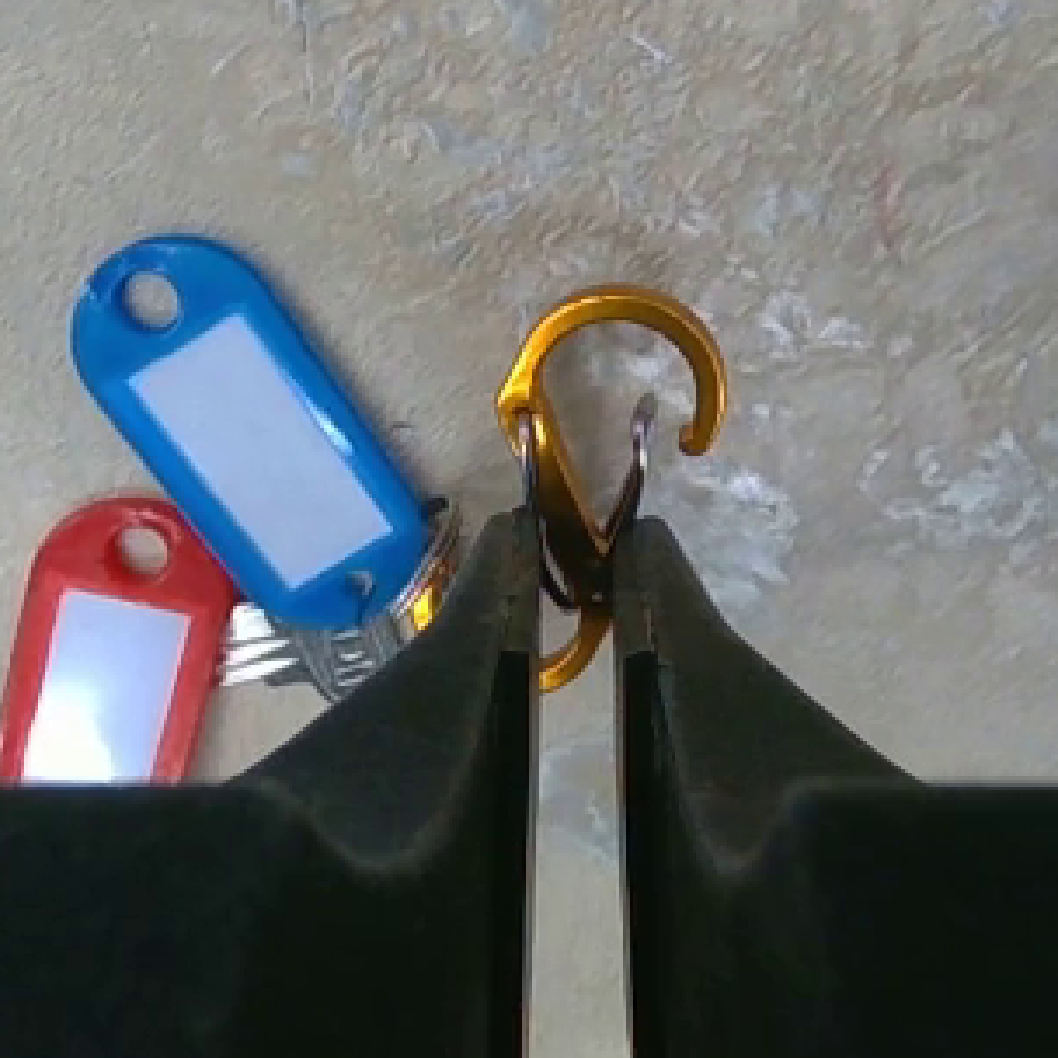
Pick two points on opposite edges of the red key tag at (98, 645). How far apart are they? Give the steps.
True size ≈ 2.2 cm
Edges: (18, 628), (215, 671)
Size in pixels = √((215 − 18)² + (671 − 628)²) = 202 px
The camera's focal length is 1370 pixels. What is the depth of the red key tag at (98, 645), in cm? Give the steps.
Distance = focal length × true size / size in pixels = 1370 × 2.2 / 202 = 14.9 cm
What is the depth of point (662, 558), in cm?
12.9
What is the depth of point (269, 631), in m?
0.160
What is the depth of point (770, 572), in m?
0.167
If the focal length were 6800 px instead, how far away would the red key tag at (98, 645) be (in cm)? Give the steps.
Distance = focal length × true size / size in pixels = 6800 × 2.2 / 202 = 74.1 cm
